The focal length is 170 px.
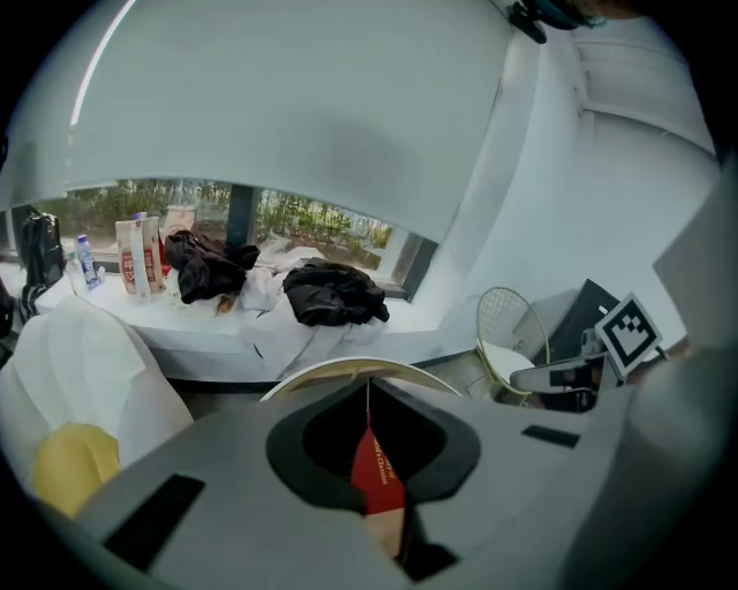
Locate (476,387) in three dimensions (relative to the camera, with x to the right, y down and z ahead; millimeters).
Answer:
(836, 728, 1125)

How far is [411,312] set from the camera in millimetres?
945

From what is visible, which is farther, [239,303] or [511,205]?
[511,205]

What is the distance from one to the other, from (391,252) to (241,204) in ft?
3.024

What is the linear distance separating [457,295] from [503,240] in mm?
374

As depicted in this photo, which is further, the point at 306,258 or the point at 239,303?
the point at 306,258

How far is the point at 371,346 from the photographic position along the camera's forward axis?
681mm

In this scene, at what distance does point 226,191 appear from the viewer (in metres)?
0.444

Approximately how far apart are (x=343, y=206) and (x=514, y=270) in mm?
1134

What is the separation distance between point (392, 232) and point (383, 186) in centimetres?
51.9

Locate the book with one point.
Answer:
[377,470]

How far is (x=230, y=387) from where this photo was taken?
0.553m

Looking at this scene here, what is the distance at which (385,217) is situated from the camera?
0.652 metres

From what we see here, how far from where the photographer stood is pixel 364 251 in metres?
1.102

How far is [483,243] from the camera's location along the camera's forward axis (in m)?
0.688

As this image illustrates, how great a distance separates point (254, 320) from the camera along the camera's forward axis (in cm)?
41.0

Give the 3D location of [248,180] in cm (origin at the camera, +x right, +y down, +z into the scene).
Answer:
(-35.9, -34.1, 40.5)

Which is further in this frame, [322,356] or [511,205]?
[511,205]
